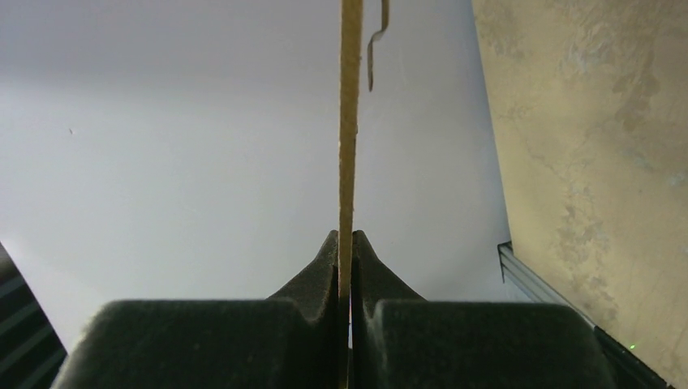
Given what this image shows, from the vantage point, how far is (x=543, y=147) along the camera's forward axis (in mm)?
478

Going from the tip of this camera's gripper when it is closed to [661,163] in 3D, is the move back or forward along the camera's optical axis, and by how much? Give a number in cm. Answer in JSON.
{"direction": "forward", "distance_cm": 15.9}

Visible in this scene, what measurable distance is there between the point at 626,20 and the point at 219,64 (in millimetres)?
536

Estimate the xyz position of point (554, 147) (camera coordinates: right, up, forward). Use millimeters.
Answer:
(264, 69, 453)

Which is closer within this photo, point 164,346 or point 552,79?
point 164,346

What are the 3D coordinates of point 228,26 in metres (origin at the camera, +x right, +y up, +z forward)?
(-0.196, 0.280, 0.561)

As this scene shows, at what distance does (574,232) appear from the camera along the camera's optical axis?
46.9 cm

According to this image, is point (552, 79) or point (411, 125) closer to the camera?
point (552, 79)

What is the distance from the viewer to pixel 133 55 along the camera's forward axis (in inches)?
22.05

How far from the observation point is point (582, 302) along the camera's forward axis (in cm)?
50.5

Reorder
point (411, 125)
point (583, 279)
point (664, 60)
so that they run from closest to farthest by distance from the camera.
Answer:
1. point (664, 60)
2. point (583, 279)
3. point (411, 125)

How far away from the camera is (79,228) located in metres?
0.639

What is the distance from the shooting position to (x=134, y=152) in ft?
1.989

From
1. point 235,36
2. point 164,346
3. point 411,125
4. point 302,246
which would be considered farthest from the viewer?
point 302,246

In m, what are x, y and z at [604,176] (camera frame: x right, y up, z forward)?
(0.278, 0.027, 0.381)

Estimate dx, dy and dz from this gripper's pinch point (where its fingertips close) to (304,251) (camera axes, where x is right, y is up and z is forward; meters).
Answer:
(-0.089, -0.086, 0.547)

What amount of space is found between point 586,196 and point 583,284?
0.466ft

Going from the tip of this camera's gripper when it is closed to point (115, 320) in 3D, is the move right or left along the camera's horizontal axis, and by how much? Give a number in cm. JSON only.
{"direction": "left", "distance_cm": 2.1}

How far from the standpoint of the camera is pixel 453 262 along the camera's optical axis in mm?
738

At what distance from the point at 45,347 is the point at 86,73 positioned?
5.671 ft

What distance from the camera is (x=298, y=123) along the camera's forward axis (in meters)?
0.619

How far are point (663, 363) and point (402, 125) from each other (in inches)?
18.77

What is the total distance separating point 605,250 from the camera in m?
0.419

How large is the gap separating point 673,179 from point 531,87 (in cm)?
20.8

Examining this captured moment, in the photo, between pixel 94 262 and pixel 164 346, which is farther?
pixel 94 262

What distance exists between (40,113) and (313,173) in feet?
1.511

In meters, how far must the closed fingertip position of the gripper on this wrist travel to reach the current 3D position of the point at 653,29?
0.316
